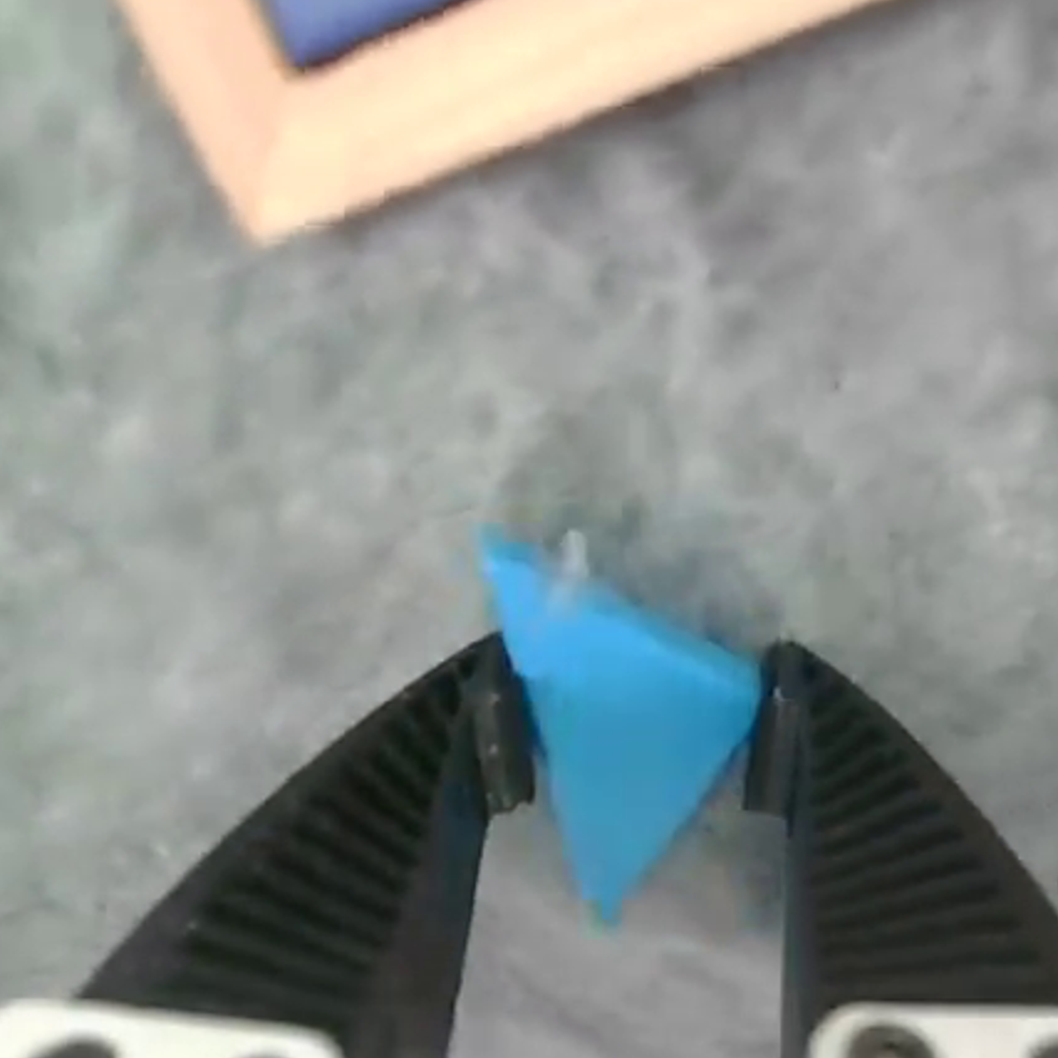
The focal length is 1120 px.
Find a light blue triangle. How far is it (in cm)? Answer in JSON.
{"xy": [618, 739], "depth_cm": 11.3}
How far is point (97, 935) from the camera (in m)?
0.143
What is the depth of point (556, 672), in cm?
11.0
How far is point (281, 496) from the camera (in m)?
0.111
